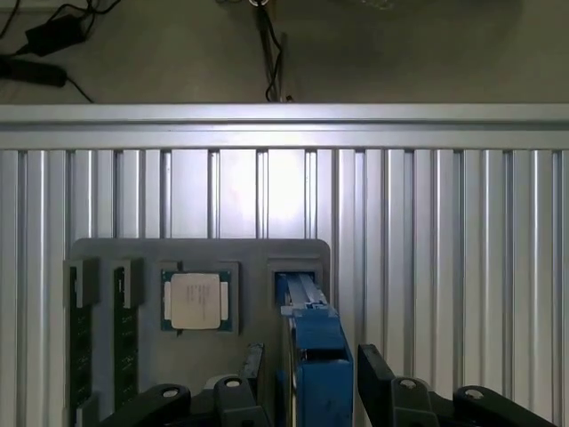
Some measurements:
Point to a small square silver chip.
<196, 300>

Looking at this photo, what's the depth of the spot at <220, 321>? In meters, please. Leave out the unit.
0.26

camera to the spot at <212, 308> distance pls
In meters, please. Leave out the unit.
0.26

